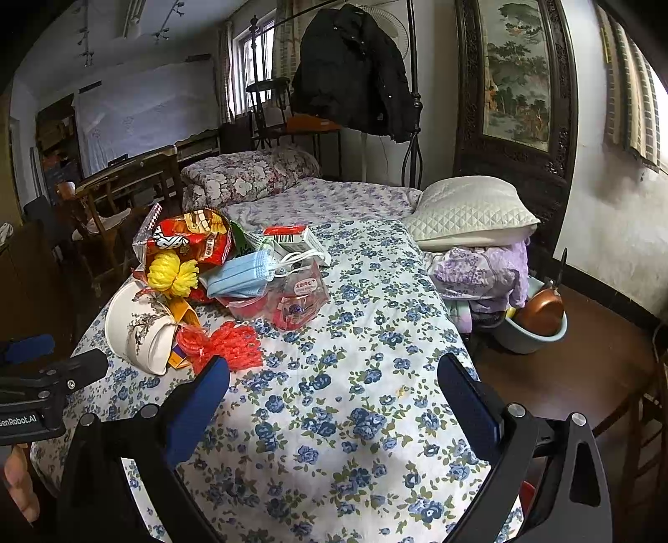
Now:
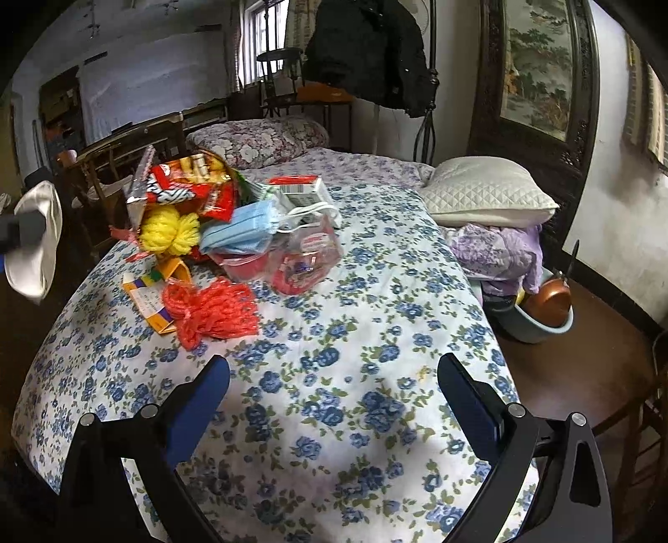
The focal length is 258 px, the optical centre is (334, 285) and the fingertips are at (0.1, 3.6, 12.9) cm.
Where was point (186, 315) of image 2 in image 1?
[200, 355]
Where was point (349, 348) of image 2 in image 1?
[339, 373]
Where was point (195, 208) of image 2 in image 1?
[195, 256]
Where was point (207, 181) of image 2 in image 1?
[207, 232]
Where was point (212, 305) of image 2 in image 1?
[223, 347]
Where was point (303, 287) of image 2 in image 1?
[298, 323]
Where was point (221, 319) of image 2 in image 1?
[232, 358]
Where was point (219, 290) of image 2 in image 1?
[228, 334]
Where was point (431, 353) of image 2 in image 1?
[409, 374]
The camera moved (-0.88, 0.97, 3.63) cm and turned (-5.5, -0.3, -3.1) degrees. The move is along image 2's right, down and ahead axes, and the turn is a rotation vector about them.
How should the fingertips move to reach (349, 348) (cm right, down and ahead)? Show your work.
Same point in image 1: (339, 373)
Lens distortion: small
Corrected for the turn = (339, 373) rotated by (5.5, 0.3, 3.1) degrees = (336, 346)
Disparity in x = 336 − 349 = -13 px
Pixels from centre = 336 − 334 = 2 px
Depth = (focal length × move right − pixels from centre × move ahead) / disparity = (258 × (-0.88) − 2 × 3.63) / (-13) = (-227.04 − 7.26) / (-13) = -234.3 / (-13) = 18.0 cm
Right of the camera = (x − centre x) × depth / focal length = (349 − 334) × 18.0 / 258 = 1.0 cm
Down from the camera = (y − centre y) × depth / focal length = (348 − 285) × 18.0 / 258 = 4.4 cm
Offset = (right, down, depth) − fingertips = (1.0, 4.4, 18.0) − (0.1, 3.6, 12.9) = (0.9, 0.8, 5.1) cm
Would the fingertips close on that exact spot? no
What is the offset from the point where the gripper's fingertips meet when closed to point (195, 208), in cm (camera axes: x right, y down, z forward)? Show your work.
Same point in image 1: (195, 256)
Lens distortion: too large to triangulate
Estimated depth ≈ 17.3 cm
Right of the camera ≈ -10.8 cm
Down from the camera ≈ -5.9 cm
Offset = (right, down, depth) − fingertips = (-10.8, -5.9, 17.3) − (0.1, 3.6, 12.9) = (-10.9, -9.5, 4.4) cm
Would the fingertips close on that exact spot? no
